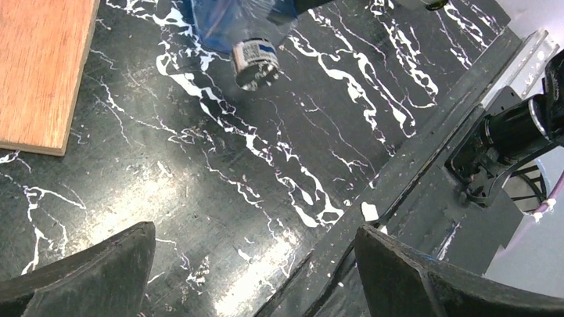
Horizontally, the wooden board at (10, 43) is offset from the gripper to the left.
The gripper's remaining advance to be level with the wooden board is 15.4 cm.
